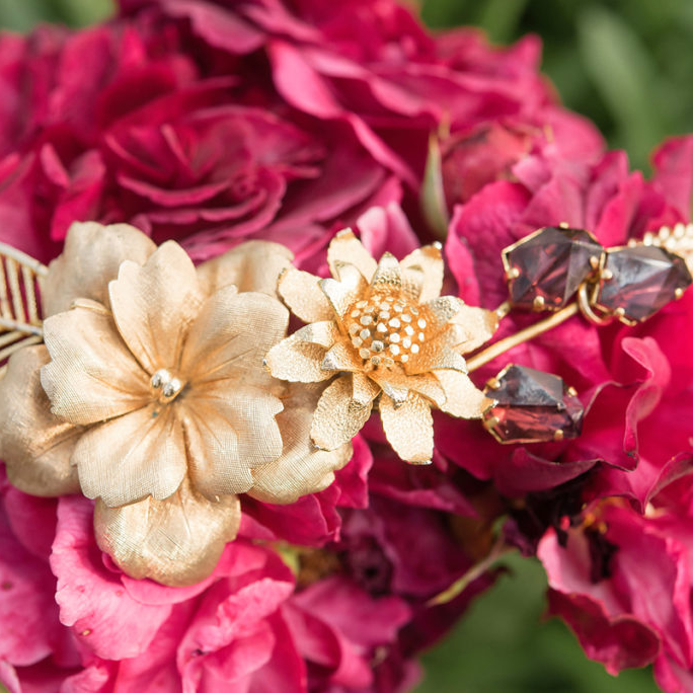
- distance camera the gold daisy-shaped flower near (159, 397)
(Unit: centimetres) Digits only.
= 15.7
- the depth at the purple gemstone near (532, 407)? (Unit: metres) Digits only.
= 0.153
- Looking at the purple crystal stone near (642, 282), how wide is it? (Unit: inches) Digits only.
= 0.4
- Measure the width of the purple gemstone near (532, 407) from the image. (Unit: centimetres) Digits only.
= 1.0
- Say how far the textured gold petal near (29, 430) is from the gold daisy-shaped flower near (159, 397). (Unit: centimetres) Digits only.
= 1.8
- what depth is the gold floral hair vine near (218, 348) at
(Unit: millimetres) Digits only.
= 155
